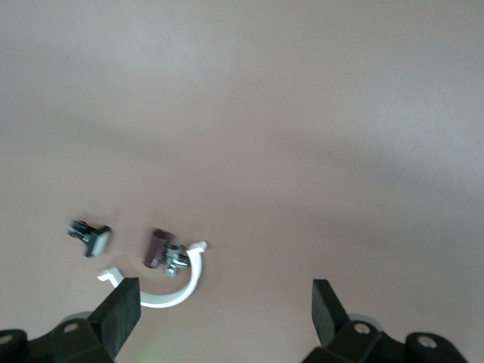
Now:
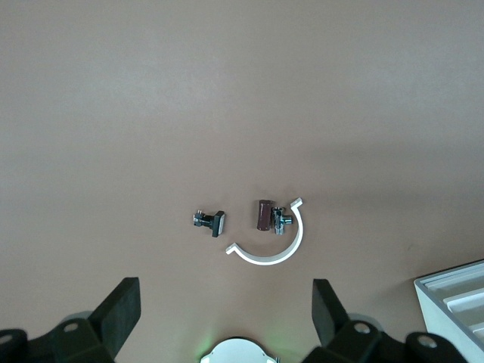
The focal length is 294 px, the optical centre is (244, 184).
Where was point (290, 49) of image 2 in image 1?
[241, 56]
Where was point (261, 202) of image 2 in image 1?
[155, 233]
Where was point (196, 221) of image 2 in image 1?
[72, 231]
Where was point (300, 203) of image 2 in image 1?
[203, 248]
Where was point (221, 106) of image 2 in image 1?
[135, 99]
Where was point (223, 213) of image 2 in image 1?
[109, 230]
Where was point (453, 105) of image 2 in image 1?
[418, 192]
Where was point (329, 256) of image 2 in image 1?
[223, 316]
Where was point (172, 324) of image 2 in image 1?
hidden
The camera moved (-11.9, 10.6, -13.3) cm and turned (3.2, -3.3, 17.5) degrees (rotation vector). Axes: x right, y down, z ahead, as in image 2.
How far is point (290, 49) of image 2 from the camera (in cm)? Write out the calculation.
Same point in image 1: (241, 56)
Lens distortion: small
Without the rotation = (241, 56) rotated by (-3.2, 3.3, -17.5) degrees = (223, 79)
Disparity in x = 223 - 290 = -67 px
Pixels from centre = 223 - 244 = -21 px
Depth = (focal length * move right - pixels from centre * move ahead) / disparity = (294 * (-11.9) - (-21) * (-13.3)) / (-67) = (-3498.6 - 279.3) / (-67) = -3777.9 / (-67) = 56.4 cm
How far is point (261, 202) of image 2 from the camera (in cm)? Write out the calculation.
Same point in image 1: (155, 233)
Lens distortion: small
Without the rotation = (155, 233) rotated by (-3.2, 3.3, -17.5) degrees = (193, 271)
Disparity in y = 271 - 202 = 69 px
Pixels from centre = 271 - 184 = 87 px
Depth = (focal length * move down - pixels from centre * move ahead) / disparity = (294 * 10.6 - 87 * (-13.3)) / 69 = (3116.4 - (-1157.1)) / 69 = 4273.5 / 69 = 61.9 cm
